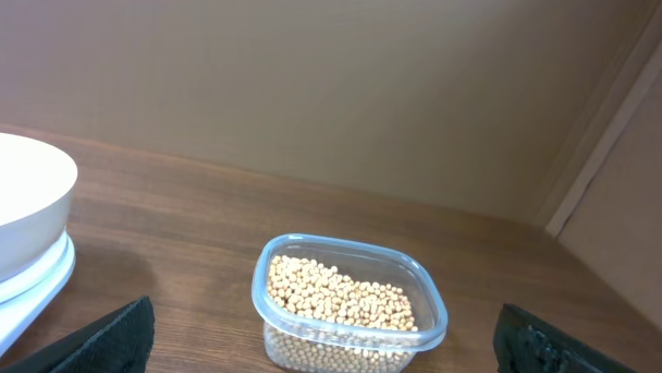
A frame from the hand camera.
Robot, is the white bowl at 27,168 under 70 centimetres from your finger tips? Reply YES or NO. YES
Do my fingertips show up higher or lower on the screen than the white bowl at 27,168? lower
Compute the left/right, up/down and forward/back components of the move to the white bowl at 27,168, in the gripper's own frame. 27.6 centimetres to the left, 4.5 centimetres down, 22.8 centimetres forward
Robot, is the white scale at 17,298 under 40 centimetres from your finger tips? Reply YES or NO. YES
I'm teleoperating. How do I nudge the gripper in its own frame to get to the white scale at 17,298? 23.0 centimetres to the left, 11.1 centimetres down, 13.1 centimetres forward
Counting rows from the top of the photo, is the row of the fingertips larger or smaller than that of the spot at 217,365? smaller
